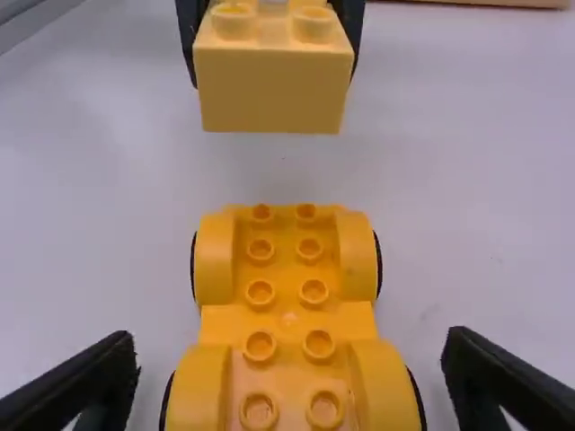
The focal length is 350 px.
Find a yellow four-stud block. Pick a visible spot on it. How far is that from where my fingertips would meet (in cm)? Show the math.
Where the fingertips would meet: pixel (291, 348), depth ≈ 9.5 cm
Yellow four-stud block: pixel (271, 90), depth ≈ 7.5 cm
Forward = object depth − fingertip depth = 7.5 − 9.5 = -2.0 cm
Right of the fingertips ≈ -0.4 cm
Down from the fingertips ≈ -6.2 cm
Total distance = √(forward² + right² + down²) = √((-2.0)² + (-0.4)² + (-6.2)²) = 6.5 cm
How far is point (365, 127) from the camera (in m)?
0.209
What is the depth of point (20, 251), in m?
0.144
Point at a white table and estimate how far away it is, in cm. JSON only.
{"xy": [82, 233], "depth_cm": 15.1}
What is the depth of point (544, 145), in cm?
20.0
